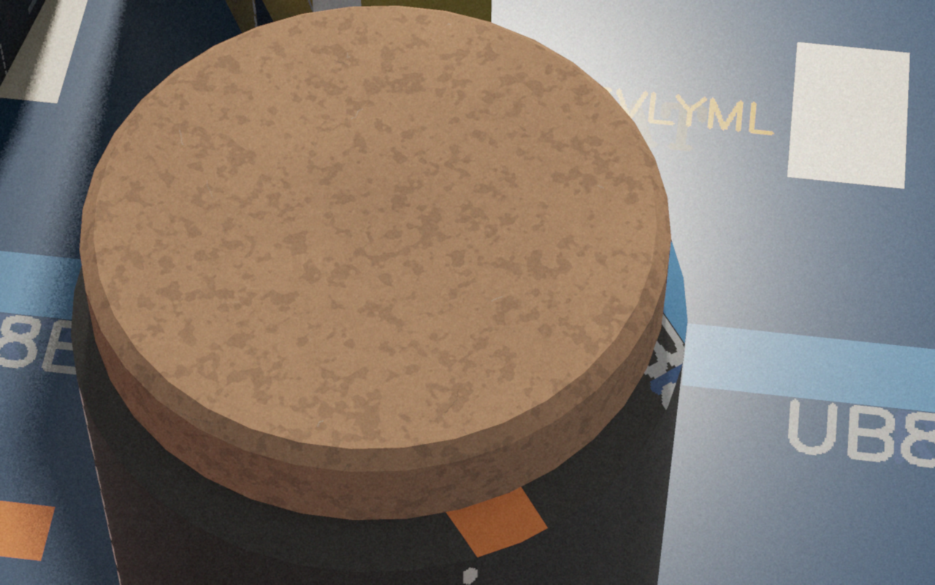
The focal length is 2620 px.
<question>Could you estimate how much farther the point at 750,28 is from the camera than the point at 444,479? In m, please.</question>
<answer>0.242</answer>
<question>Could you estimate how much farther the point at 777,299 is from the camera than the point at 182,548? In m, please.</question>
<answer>0.178</answer>
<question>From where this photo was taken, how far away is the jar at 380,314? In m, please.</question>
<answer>0.328</answer>
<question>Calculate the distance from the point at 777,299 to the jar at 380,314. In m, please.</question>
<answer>0.204</answer>
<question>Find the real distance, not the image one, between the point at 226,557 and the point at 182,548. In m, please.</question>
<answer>0.008</answer>
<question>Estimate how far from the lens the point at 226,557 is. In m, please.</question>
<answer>0.335</answer>
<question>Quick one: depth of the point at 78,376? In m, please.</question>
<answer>0.346</answer>
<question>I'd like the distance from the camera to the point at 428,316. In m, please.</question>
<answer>0.328</answer>
